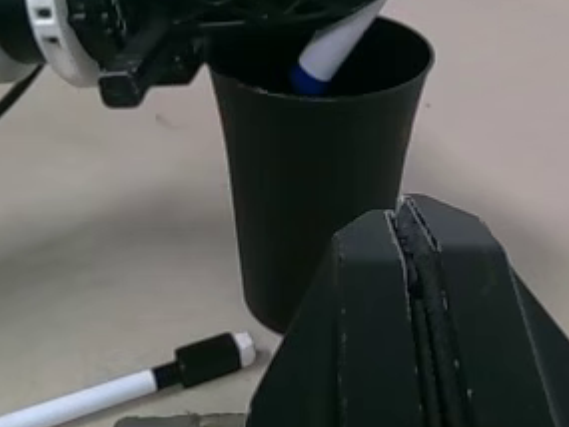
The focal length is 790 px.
Out of the spot at pixel 90,354 and the spot at pixel 346,270, the one further from the camera is the spot at pixel 90,354.
The estimated depth of the spot at pixel 512,334 from the camera is 67 mm.
The nearer to the camera, of the spot at pixel 472,392 and the spot at pixel 240,376, is the spot at pixel 472,392.
Seen from the camera, the spot at pixel 566,280 lies at a depth of 344 mm.
